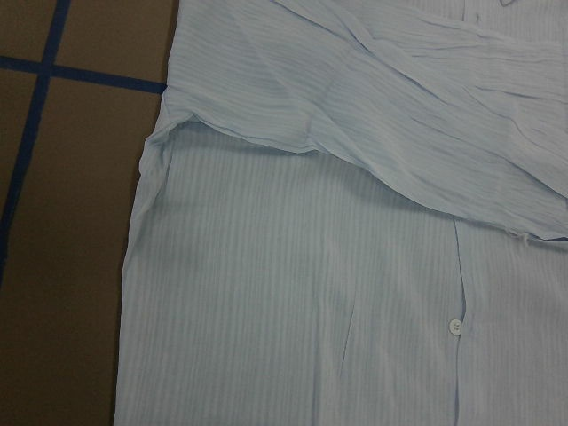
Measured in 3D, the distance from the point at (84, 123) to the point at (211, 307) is 16.7 cm.
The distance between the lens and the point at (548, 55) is 41.3 cm.
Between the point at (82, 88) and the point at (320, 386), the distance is 28.7 cm.
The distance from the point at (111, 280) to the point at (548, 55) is 45.7 cm.
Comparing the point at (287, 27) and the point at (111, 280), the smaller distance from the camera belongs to the point at (111, 280).
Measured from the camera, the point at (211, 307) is 29.9 cm away.
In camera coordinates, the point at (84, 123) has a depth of 31.0 cm.
